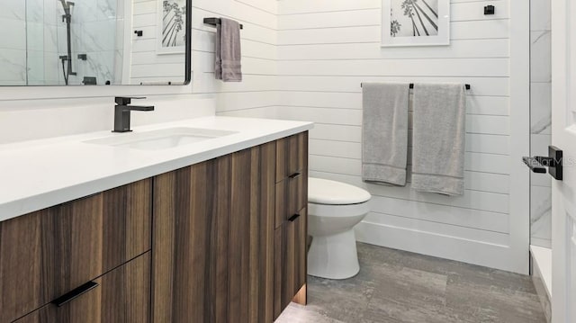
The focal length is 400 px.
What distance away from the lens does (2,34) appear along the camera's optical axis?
1216 mm

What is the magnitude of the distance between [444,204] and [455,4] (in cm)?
123

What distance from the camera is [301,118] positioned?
9.59ft

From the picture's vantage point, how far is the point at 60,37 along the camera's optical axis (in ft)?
4.55

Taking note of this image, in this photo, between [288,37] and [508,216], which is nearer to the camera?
[508,216]

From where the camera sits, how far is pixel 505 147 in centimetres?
236

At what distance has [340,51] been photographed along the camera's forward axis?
2742mm

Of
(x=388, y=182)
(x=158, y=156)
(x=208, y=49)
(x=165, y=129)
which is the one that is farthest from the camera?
(x=388, y=182)

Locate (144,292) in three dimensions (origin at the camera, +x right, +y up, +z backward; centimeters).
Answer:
(-34, -31, -94)

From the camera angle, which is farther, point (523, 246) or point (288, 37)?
point (288, 37)

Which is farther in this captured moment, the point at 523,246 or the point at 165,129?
the point at 523,246

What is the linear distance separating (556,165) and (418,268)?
1597 mm

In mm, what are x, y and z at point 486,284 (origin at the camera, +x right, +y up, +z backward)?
(1110, -690, -2242)

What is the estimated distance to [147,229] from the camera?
930 mm

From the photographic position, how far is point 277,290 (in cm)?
166

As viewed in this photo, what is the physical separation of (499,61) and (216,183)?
1.93 m

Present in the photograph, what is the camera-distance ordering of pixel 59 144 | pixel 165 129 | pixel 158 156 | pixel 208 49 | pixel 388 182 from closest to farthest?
pixel 158 156
pixel 59 144
pixel 165 129
pixel 208 49
pixel 388 182

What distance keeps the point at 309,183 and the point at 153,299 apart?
5.13 ft

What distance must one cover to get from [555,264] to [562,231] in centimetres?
13

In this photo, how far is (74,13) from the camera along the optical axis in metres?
1.42

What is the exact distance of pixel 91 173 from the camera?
32.6 inches

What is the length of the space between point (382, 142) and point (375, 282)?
880mm

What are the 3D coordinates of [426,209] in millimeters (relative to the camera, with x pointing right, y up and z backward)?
(903, -312, -2619)
